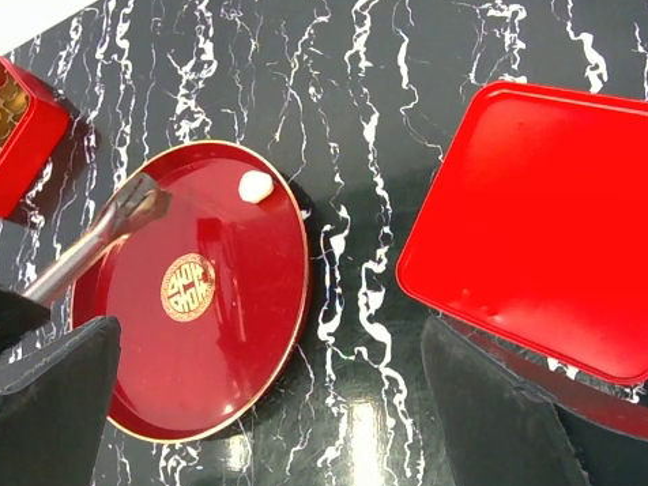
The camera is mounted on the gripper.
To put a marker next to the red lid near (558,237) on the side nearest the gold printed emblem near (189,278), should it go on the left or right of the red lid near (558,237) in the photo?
Left
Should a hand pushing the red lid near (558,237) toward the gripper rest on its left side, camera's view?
No
